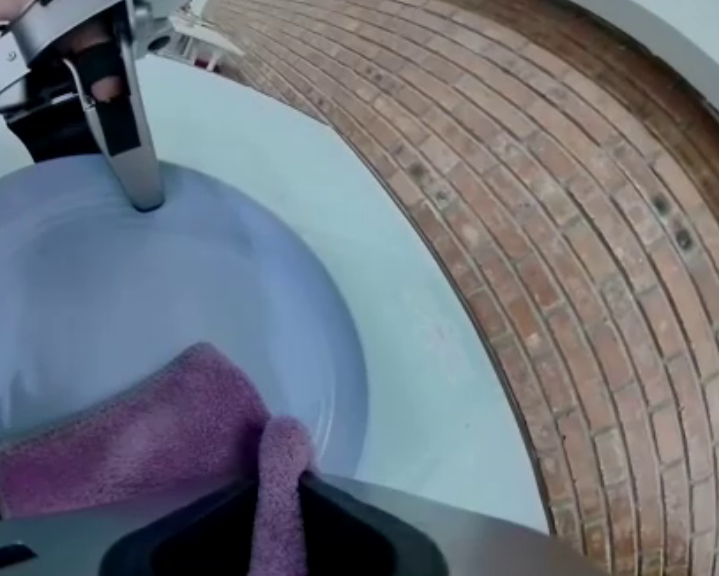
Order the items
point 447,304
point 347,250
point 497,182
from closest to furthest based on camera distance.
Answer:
point 347,250 → point 447,304 → point 497,182

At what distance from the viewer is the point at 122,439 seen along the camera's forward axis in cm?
6.9

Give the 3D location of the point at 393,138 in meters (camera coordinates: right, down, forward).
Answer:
(0.105, -0.408, 0.728)

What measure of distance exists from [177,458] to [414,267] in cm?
43.7

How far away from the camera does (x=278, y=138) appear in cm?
44.0

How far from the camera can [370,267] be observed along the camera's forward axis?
1.144 ft

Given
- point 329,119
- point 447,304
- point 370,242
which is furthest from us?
point 329,119

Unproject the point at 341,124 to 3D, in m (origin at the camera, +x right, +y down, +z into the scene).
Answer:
(-0.034, -0.532, 0.838)

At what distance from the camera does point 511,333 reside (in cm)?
53.3

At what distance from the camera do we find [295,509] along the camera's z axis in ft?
0.234

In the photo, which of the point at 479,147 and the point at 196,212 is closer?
the point at 196,212

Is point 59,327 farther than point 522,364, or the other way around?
point 522,364

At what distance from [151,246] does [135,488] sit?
0.139m

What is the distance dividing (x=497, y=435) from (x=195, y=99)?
0.696 meters

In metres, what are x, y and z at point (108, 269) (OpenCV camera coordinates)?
(-0.136, -0.017, 0.107)

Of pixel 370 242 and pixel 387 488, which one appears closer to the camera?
pixel 387 488

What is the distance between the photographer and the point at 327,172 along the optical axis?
1.574 ft

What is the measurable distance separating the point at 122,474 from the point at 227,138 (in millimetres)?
392

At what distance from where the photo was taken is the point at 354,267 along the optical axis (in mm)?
320

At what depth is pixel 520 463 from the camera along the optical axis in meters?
0.375

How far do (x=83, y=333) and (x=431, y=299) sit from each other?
1.430ft

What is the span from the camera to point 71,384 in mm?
67
